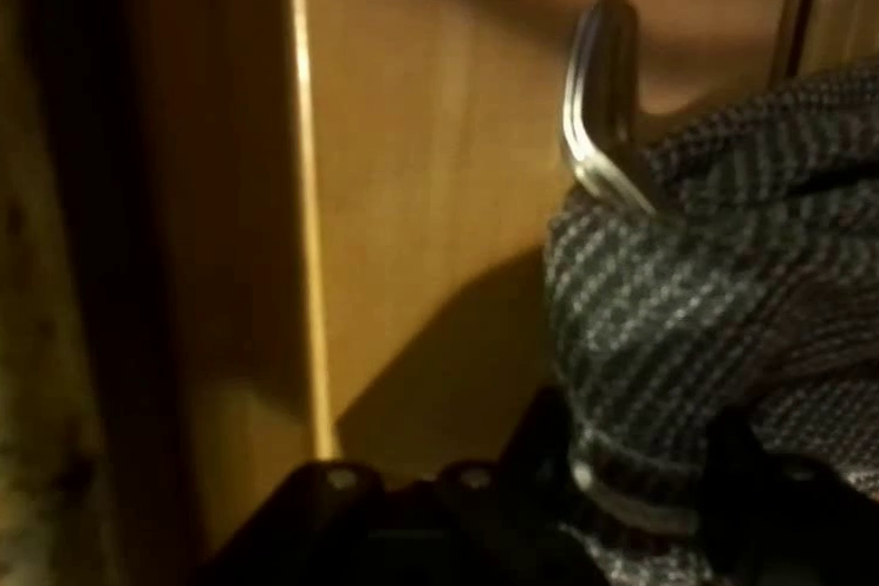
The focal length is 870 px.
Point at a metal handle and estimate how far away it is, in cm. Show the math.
Position in the image: (599, 104)
Endpoints: (588, 7), (619, 204)
Span in the image = √((619 − 588)² + (204 − 7)²) = 199 px
Actual span ≈ 3.0 cm
Distance = focal length × actual span ÷ span in the image = 870 × 3.0 ÷ 199 = 13.1 cm
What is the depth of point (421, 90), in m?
0.12
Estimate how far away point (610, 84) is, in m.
0.14
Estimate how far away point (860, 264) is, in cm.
13.3
